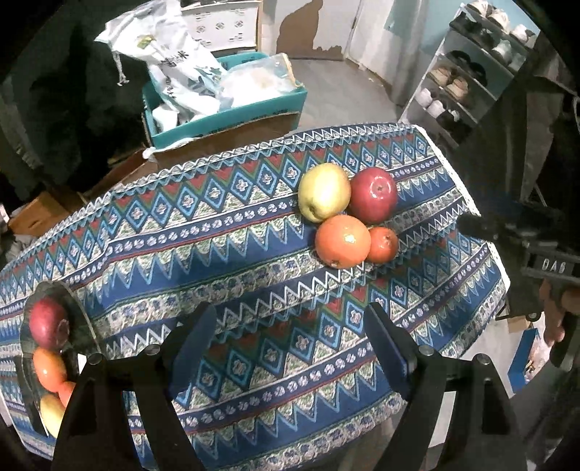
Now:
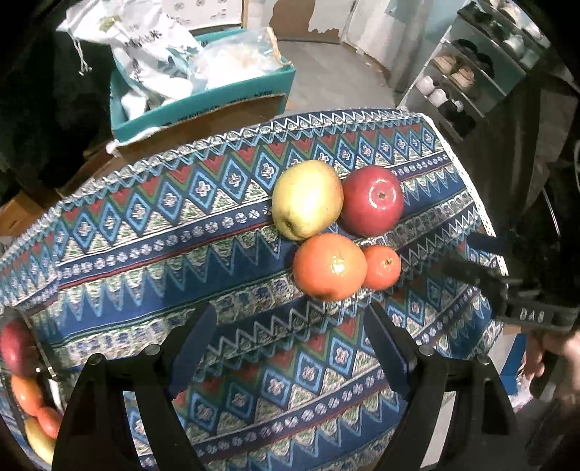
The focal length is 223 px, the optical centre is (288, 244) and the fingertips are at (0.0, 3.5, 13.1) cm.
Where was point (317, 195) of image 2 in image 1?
[332, 187]
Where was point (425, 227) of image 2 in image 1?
[419, 218]
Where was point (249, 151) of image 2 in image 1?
[278, 158]
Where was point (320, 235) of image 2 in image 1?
[335, 216]
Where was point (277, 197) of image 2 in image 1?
[302, 190]
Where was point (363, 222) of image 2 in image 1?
[366, 209]
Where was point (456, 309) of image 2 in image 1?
[451, 285]
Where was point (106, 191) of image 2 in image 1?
[157, 183]
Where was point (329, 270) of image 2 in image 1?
[343, 239]
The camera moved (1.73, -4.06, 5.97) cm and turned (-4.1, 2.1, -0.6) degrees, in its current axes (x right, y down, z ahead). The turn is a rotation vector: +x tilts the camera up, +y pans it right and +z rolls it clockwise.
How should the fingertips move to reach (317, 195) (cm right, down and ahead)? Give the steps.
In image 1: (332, 187)
Lens distortion: too large to triangulate
Depth: about 17.2 cm
Right of the camera = (x - centre x) * depth / focal length = (317 - 288) * 17.2 / 223 = 2.2 cm
Down from the camera = (y - centre y) * depth / focal length = (195 - 244) * 17.2 / 223 = -3.8 cm
From the fingertips = (right, down, depth) - fingertips = (2.2, -3.8, 17.2) - (0.0, 3.5, 13.1) = (2.2, -7.3, 4.1) cm
Between the fingers? no
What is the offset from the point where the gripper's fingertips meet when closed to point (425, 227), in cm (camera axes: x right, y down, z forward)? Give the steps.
In image 1: (419, 218)
Lens distortion: too large to triangulate
Depth: about 26.0 cm
Right of the camera: about 18.4 cm
Down from the camera: about -2.3 cm
From the fingertips = (right, down, depth) - fingertips = (18.4, -2.3, 26.0) - (0.0, 3.5, 13.1) = (18.4, -5.8, 12.9) cm
Between the fingers? no
